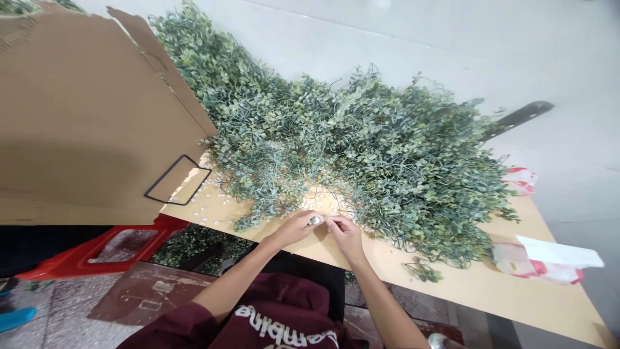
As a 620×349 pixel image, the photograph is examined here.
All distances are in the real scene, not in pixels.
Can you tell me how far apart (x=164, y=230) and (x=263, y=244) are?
0.969m

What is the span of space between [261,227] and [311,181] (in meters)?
0.224

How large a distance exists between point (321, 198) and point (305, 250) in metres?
0.178

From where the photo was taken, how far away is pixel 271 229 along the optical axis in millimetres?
398

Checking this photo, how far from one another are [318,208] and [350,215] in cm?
9.5

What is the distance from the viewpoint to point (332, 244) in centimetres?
39.1

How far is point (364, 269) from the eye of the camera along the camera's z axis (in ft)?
1.070

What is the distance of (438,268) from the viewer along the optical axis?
0.385 m

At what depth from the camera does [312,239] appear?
0.394m

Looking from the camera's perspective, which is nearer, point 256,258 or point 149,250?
point 256,258

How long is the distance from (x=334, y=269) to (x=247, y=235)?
336 millimetres

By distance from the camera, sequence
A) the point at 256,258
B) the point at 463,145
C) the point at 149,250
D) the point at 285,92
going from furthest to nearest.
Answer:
the point at 149,250 > the point at 285,92 > the point at 463,145 > the point at 256,258

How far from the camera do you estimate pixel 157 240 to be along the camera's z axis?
86.4 centimetres

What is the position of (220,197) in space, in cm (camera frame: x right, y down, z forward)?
(-22.9, 8.5, 42.6)

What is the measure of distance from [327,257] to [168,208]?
0.440 meters

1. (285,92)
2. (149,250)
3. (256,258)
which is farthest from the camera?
(149,250)

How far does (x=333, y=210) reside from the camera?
0.442 metres

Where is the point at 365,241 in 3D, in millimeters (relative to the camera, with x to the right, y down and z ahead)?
(168, 238, 412)

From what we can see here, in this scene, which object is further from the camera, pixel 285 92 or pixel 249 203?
pixel 285 92

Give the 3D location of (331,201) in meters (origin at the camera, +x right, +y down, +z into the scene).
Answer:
(0.083, 0.105, 0.455)

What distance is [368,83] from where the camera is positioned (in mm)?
405

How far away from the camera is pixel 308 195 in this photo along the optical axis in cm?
45.6

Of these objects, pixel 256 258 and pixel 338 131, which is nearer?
pixel 256 258
